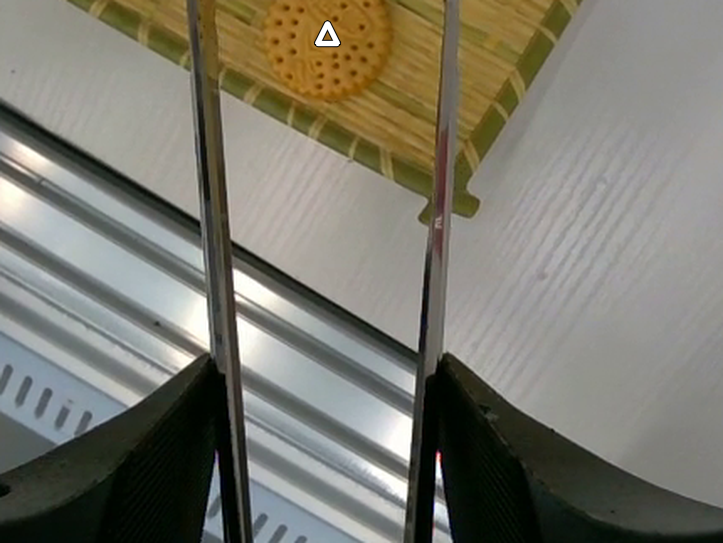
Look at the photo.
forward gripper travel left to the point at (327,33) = 0.15 metres
